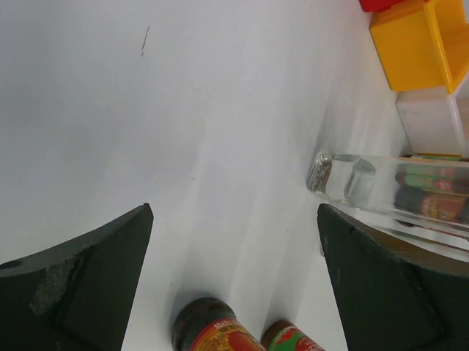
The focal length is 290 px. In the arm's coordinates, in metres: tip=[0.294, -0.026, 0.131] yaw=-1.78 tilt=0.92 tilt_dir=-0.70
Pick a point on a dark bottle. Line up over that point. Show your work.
Dark bottle: pixel (207, 325)
Going straight down, the gripper lands at: (162, 186)
Offset right in the picture ≈ 0.025 m
Offset up in the picture ≈ -0.122 m
Picture right, in the arm's axes = (cos(yaw), sin(yaw)) = (cos(-1.78), sin(-1.78)) = (-0.208, -0.978)
Picture up, in the arm's axes = (-sin(yaw), cos(yaw)) = (0.978, -0.208)
Move = offset right · picture right + offset up · picture up = 0.025 · (-0.208, -0.978) + (-0.122) · (0.978, -0.208) = (-0.125, 0.001) m
Goal = tip + move = (0.294, -0.026) + (-0.125, 0.001) = (0.169, -0.025) m
Length of the move = √((-0.125)² + 0.001²) = 0.125 m
Lined up before moving (within 0.02 m)? 0.125 ≥ 0.02, so no
